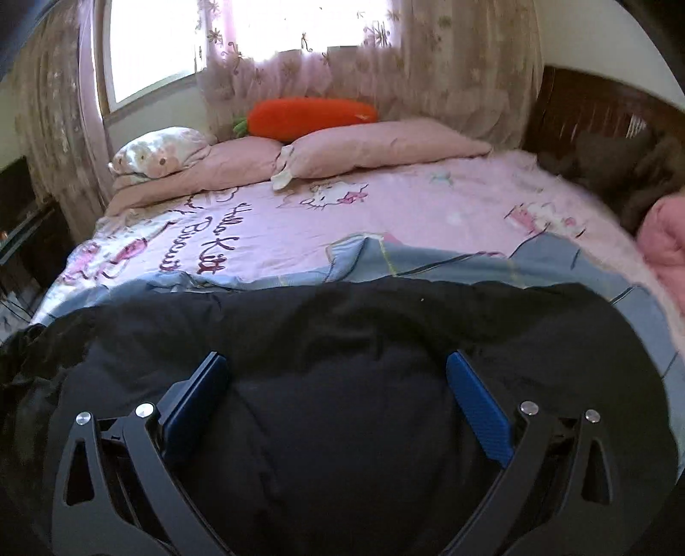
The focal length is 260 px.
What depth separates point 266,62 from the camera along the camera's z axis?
28.61 inches

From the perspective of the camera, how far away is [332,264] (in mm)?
343

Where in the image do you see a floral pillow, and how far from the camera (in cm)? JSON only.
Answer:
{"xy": [158, 150], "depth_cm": 59.8}

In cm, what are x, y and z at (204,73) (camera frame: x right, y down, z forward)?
(-52.6, -81.0, 70.2)

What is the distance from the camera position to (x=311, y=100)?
810 millimetres

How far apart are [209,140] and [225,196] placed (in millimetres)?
382

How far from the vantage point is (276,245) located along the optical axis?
0.41 m

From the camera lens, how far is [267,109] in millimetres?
786

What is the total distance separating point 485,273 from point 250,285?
0.961 ft

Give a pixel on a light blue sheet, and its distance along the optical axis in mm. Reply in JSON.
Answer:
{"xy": [449, 262], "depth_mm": 315}

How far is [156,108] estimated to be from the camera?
764 millimetres

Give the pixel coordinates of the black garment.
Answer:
(342, 363)

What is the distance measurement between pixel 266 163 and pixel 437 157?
1.656 ft

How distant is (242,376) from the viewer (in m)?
0.12

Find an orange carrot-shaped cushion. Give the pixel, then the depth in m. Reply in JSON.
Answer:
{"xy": [308, 116], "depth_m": 0.795}

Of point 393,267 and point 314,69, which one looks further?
point 314,69

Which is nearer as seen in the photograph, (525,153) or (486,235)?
(486,235)

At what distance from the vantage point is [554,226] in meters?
0.39

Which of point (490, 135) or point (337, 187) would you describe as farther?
point (490, 135)

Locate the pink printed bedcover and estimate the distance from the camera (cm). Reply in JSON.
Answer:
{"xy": [406, 209], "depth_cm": 47.1}

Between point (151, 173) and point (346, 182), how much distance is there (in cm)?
59.5

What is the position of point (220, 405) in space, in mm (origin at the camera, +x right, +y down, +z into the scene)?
(-52, 56, 100)
